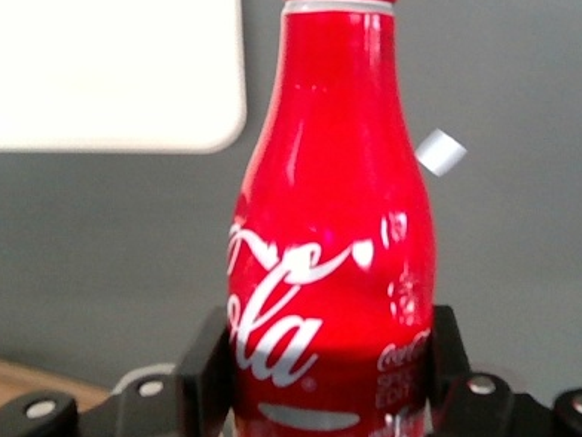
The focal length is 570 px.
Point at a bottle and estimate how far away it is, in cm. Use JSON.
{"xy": [331, 241], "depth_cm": 12.1}
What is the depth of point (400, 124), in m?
0.136
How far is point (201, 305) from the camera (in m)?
0.464
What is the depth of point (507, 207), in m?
0.447
